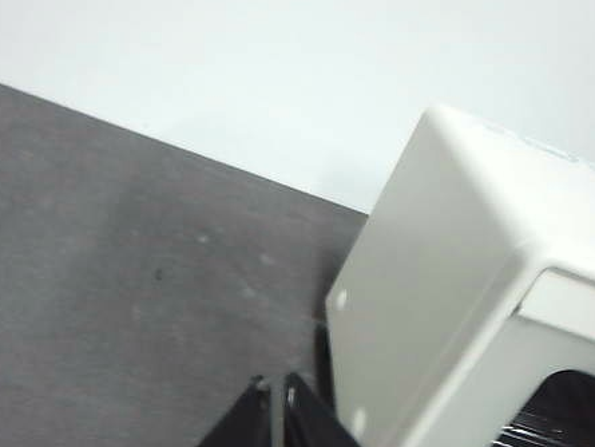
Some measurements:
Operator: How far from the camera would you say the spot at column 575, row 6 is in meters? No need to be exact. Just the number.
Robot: 0.67
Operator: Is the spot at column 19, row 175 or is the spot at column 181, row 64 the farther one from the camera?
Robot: spot at column 181, row 64
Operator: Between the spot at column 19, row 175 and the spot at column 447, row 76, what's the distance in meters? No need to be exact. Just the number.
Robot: 0.46
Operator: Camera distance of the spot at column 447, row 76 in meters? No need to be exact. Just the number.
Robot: 0.70
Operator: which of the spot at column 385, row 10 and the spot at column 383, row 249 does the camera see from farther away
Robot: spot at column 385, row 10
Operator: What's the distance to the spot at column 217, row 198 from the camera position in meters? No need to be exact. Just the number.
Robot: 0.65
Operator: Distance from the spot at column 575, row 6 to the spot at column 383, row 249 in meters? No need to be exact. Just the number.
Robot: 0.44
